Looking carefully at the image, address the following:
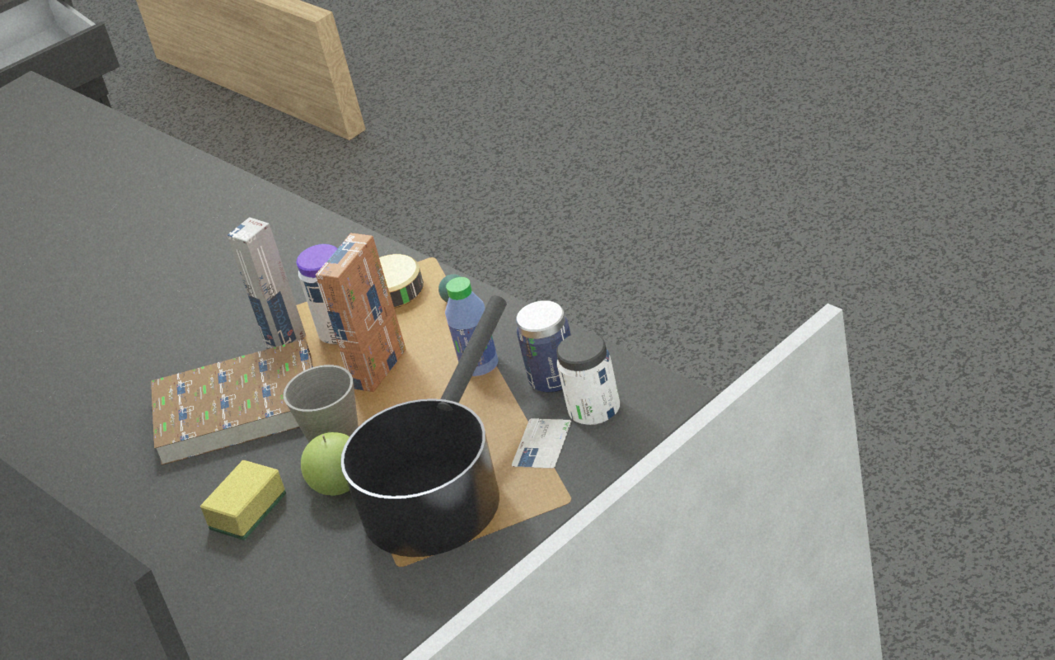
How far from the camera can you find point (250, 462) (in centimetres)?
231.2

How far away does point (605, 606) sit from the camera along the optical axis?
6.365 ft

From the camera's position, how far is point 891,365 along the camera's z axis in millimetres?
3261

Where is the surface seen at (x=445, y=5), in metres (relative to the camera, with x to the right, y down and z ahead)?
(-0.199, -0.789, 4.631)

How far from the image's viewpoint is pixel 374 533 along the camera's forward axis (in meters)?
2.190

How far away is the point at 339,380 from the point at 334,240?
0.426 metres

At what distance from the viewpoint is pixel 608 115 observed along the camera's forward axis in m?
4.082

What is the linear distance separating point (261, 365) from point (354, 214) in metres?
1.511

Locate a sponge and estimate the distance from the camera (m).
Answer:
[243,500], 2.258 m

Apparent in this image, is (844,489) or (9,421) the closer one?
(844,489)

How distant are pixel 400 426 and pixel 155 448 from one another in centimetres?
33.8

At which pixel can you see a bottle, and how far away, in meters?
(466, 322), 2.373 meters

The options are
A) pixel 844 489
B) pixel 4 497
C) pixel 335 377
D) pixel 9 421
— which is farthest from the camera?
pixel 9 421

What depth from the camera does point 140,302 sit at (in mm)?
2708

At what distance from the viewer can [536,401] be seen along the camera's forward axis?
7.753 ft

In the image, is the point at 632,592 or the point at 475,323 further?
the point at 475,323

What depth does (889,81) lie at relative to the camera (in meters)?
3.976

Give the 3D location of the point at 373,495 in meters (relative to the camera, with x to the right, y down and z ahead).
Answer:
(-0.172, 0.185, 2.135)

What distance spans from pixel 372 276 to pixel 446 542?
1.306ft
